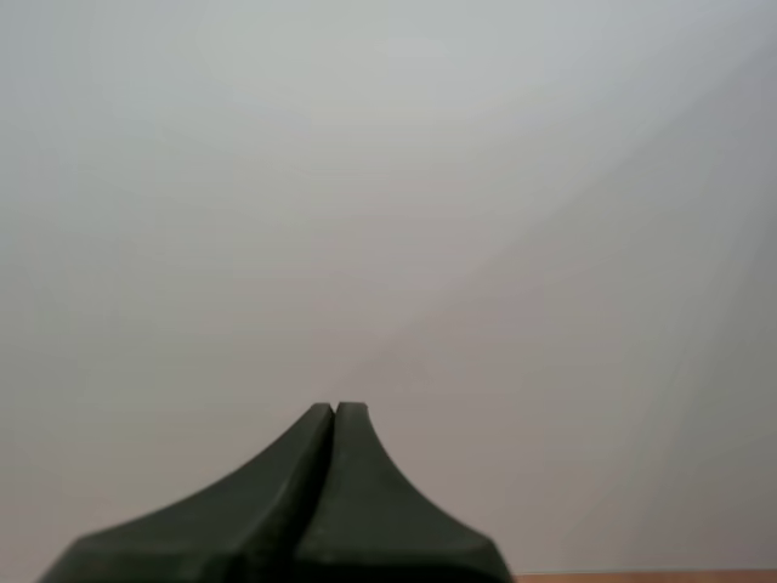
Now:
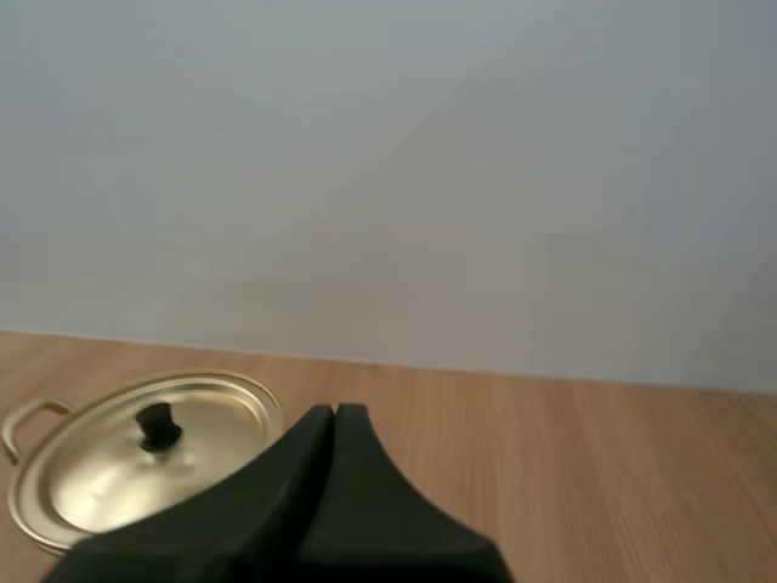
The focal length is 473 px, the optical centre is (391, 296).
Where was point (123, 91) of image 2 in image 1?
[83, 330]
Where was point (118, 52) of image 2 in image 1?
[82, 299]
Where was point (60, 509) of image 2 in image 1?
out of view
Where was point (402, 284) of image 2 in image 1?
hidden
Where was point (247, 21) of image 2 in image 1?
[208, 275]
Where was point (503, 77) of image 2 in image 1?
[430, 315]
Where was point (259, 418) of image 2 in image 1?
out of view
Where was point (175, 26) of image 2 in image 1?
[141, 278]
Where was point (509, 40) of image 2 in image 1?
[433, 289]
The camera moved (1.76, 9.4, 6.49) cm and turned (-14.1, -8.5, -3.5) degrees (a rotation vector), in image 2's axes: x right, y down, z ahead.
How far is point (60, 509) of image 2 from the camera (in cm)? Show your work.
Same point in image 1: out of view, so can't triangulate
Depth ≈ 27.8 cm
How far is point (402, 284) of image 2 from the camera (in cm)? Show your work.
Same point in image 1: hidden, so can't triangulate
Depth ≈ 49.8 cm
